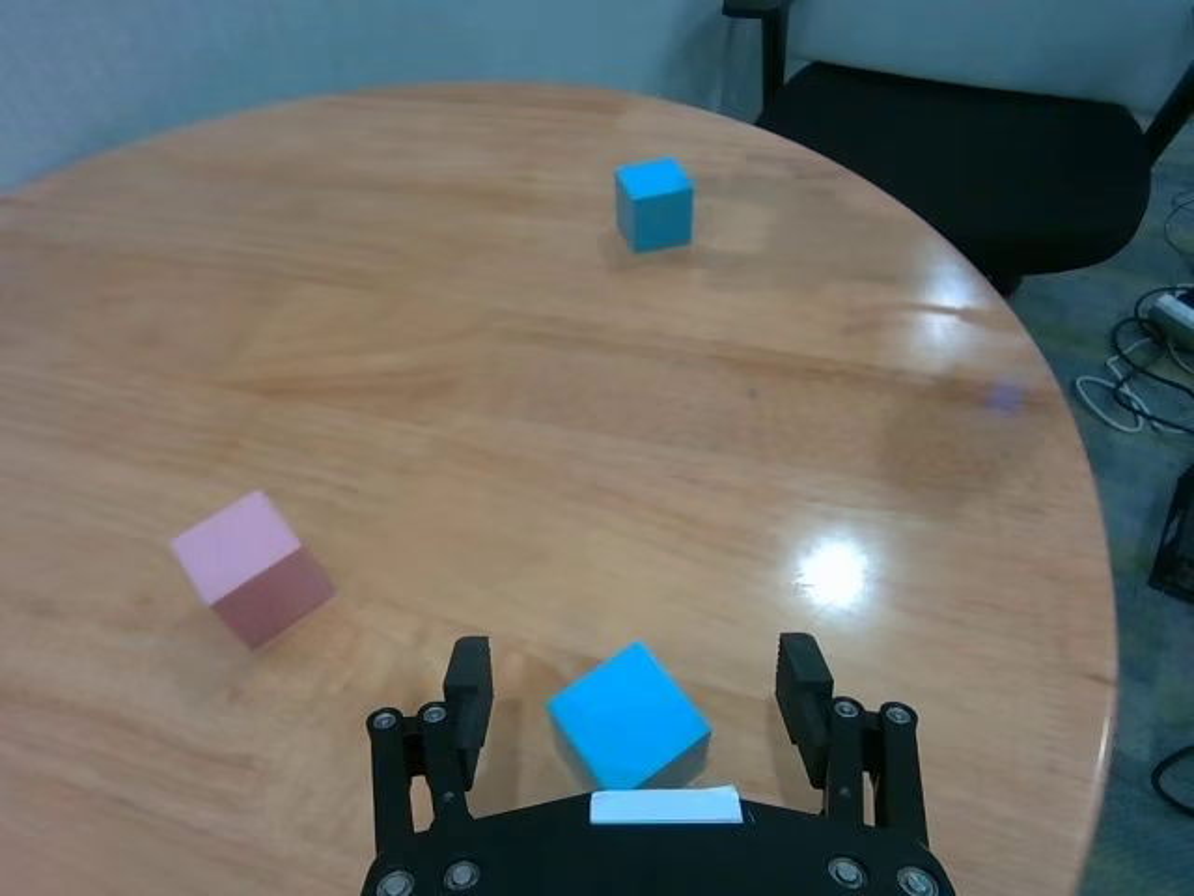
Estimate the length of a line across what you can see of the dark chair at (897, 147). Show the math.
Physical size ≈ 53.0 cm
Edge pixels: (756, 118), (1148, 200)
Size in the image = √((1148 − 756)² + (200 − 118)²) = 400 px
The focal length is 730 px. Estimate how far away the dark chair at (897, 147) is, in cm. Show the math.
Distance = focal length × physical size / size in the image = 730 × 53.0 / 400 = 96.7 cm
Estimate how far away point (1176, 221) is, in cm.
163.4
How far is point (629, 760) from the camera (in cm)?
17.3
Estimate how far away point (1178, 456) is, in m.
1.202
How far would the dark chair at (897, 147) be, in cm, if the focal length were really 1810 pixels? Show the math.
Distance = focal length × physical size / size in the image = 1810 × 53.0 / 400 = 239.8 cm
